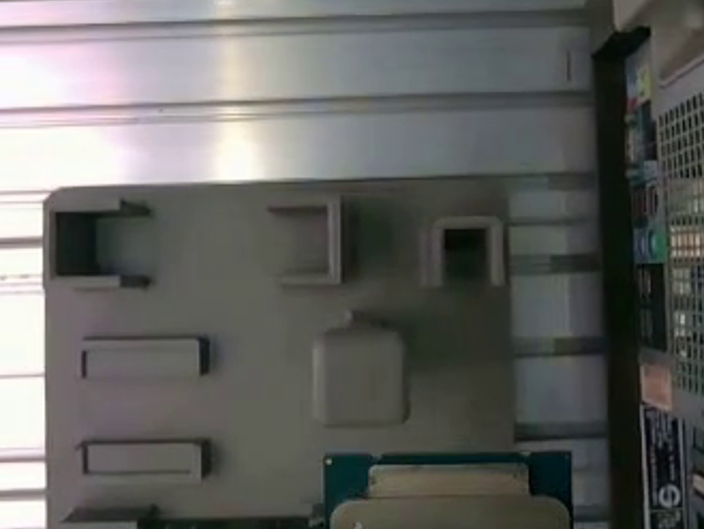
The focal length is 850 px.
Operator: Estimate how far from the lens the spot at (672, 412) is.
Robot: The spot at (672, 412) lies at roughly 34.1cm from the camera.
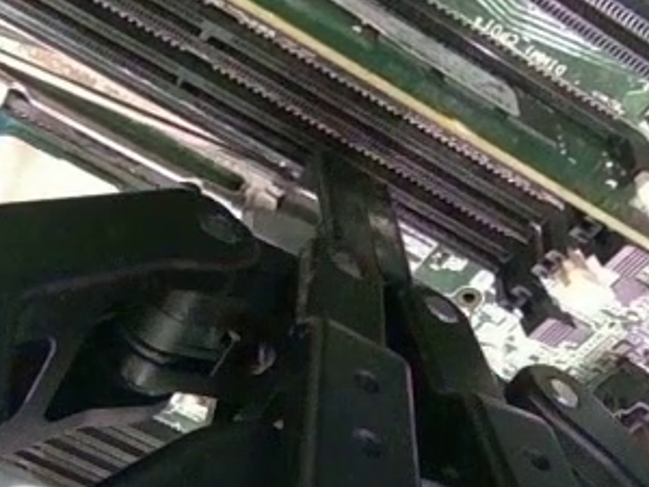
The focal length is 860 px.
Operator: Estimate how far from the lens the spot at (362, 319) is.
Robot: The spot at (362, 319) lies at roughly 11.0cm from the camera.
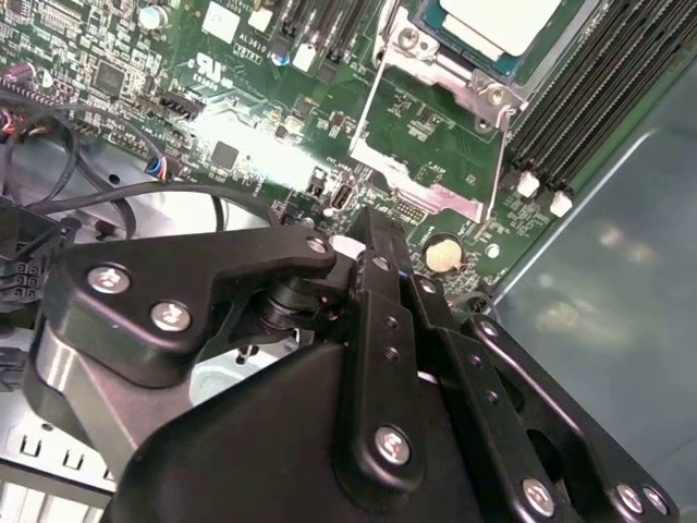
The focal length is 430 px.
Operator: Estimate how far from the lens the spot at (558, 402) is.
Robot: The spot at (558, 402) lies at roughly 9.9cm from the camera.
